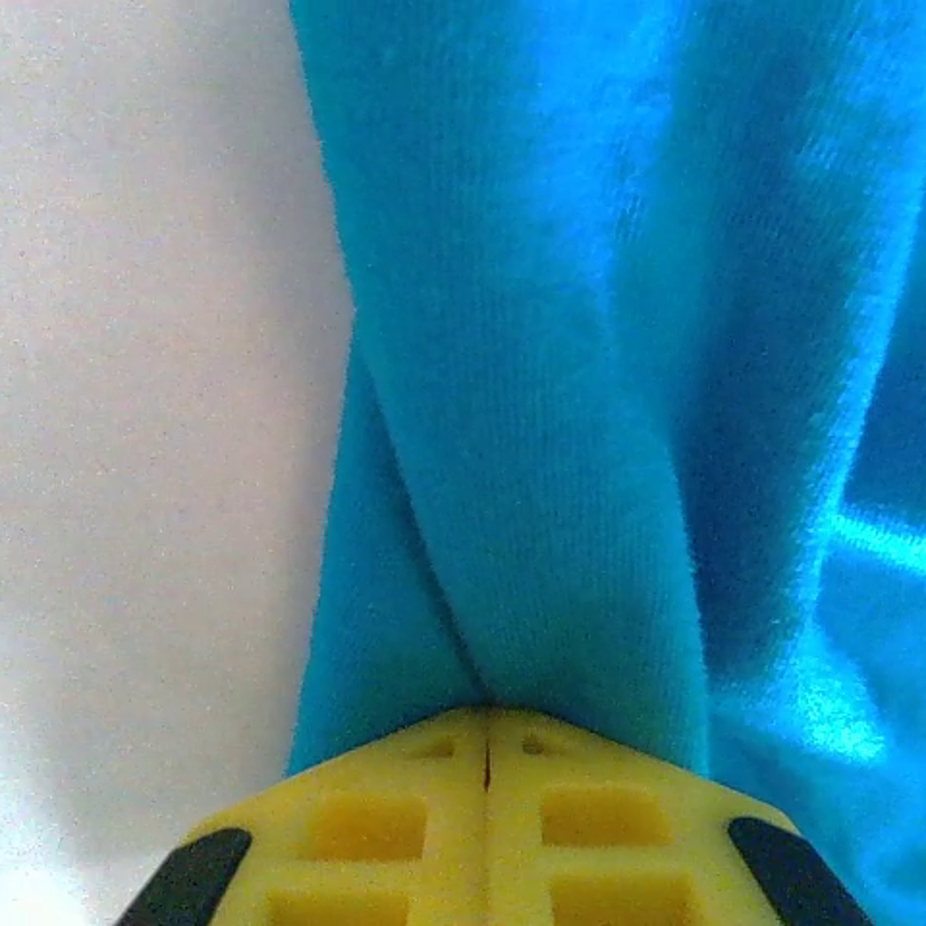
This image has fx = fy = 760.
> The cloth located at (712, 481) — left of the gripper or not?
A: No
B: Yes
A
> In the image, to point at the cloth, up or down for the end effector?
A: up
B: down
A
